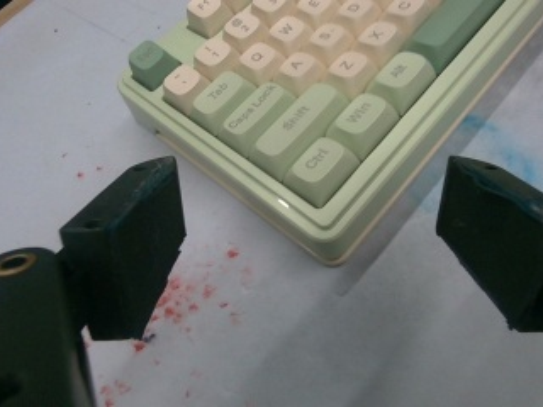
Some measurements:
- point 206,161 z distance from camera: 15.8 centimetres
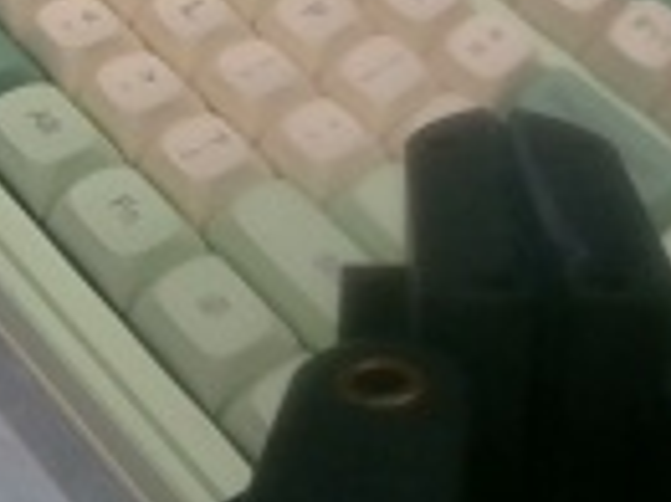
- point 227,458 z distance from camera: 17.0 centimetres
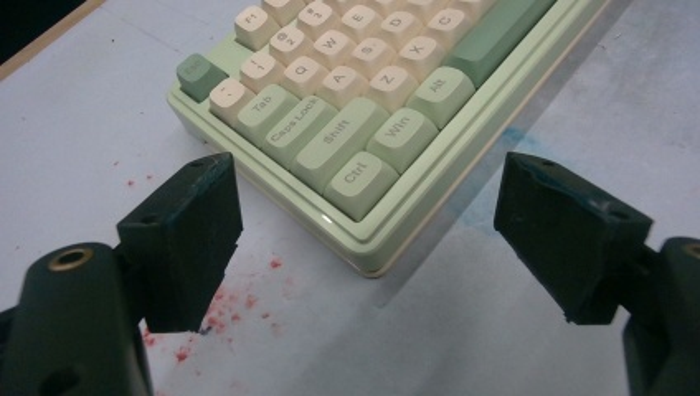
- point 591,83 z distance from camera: 14.9 centimetres
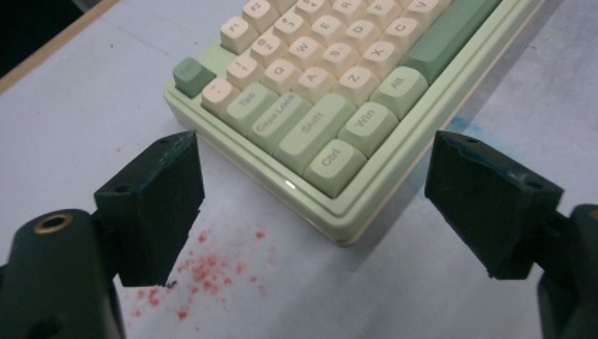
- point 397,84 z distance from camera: 13.6 centimetres
